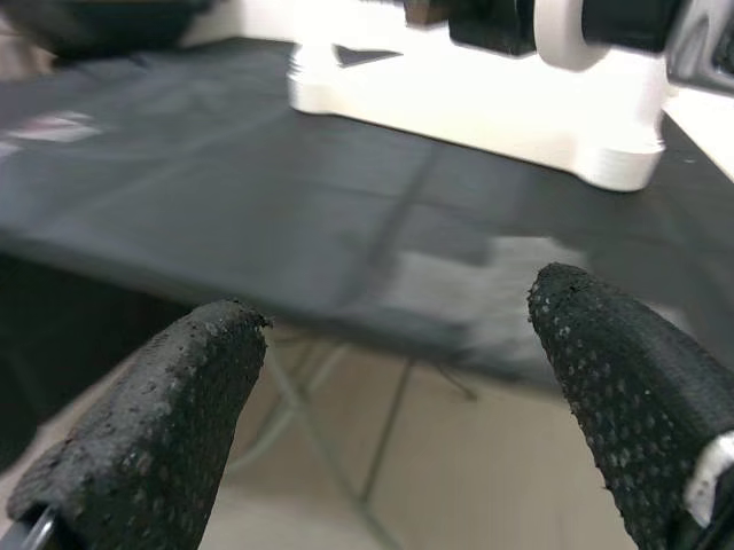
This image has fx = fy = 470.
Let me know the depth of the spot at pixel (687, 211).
It's 374mm away.

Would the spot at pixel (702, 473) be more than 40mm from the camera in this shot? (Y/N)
Y.

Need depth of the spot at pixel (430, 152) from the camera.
Approximately 434mm.

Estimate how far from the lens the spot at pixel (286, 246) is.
Maybe 274mm.

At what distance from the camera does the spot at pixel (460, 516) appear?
That's 787mm.

